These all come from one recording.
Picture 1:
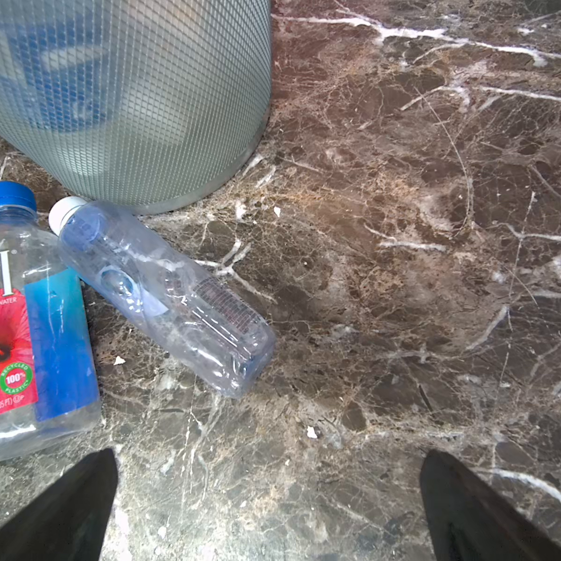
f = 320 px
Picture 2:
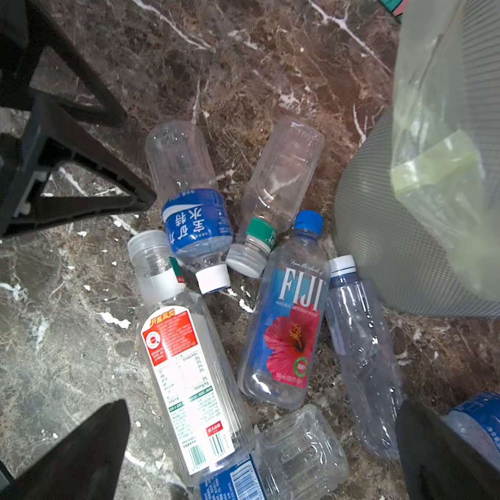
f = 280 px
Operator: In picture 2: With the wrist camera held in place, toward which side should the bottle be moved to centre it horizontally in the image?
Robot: left
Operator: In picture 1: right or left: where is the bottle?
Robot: left
